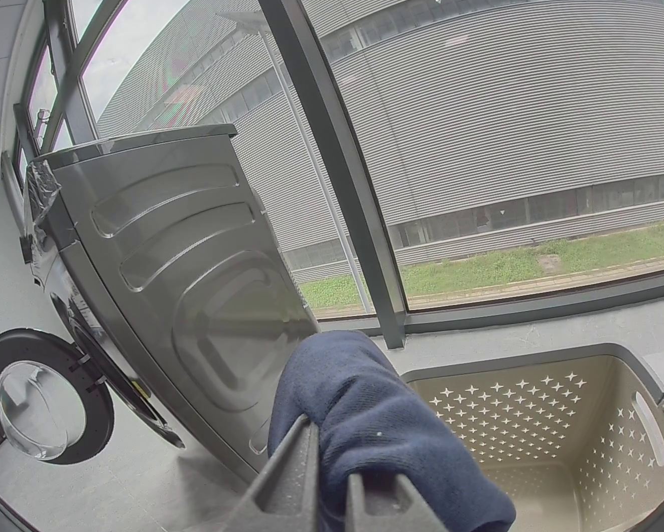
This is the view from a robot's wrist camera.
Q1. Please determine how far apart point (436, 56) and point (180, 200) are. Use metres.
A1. 0.790

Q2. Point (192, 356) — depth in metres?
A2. 0.356

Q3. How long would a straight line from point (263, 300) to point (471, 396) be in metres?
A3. 0.421

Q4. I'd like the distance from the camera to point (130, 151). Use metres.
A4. 0.310

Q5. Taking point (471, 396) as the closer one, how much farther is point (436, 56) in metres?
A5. 0.255

